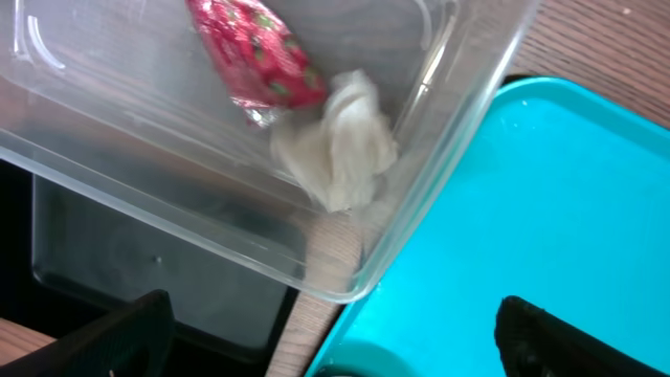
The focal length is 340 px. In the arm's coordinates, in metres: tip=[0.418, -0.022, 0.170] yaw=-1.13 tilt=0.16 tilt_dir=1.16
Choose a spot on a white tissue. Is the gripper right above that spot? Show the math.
White tissue: at (333, 153)
Spot straight below the gripper: (357, 169)
Gap right in the picture ≈ -0.016 m
Gap up in the picture ≈ 0.011 m
Picture right, in the arm's axes = (cos(yaw), sin(yaw)) = (cos(-1.13), sin(-1.13)) = (0.427, -0.904)
Picture up, in the arm's axes = (-sin(yaw), cos(yaw)) = (0.904, 0.427)
Move = gap right * picture right + gap up * picture up = -0.016 * (0.427, -0.904) + 0.011 * (0.904, 0.427) = (0.003, 0.019) m
Goal = tip + move = (0.418, -0.022) + (0.003, 0.019) = (0.421, -0.003) m
Length of the move = sqrt(0.003^2 + 0.019^2) = 0.019 m
Lined up (within 0.02 m)? 0.019 < 0.02, so yes
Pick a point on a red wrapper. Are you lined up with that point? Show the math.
Red wrapper: at (262, 62)
Spot straight below the gripper: (357, 169)
Gap right in the picture ≈ -0.063 m
Gap up in the picture ≈ 0.068 m
Picture right, in the arm's axes = (cos(yaw), sin(yaw)) = (cos(-1.13), sin(-1.13)) = (0.427, -0.904)
Picture up, in the arm's axes = (-sin(yaw), cos(yaw)) = (0.904, 0.427)
Move = gap right * picture right + gap up * picture up = -0.063 * (0.427, -0.904) + 0.068 * (0.904, 0.427) = (0.035, 0.086) m
Goal = tip + move = (0.418, -0.022) + (0.035, 0.086) = (0.453, 0.064) m
Length of the move = sqrt(0.035^2 + 0.086^2) = 0.093 m
Lined up (within 0.02 m)? 0.093 >= 0.02, so no
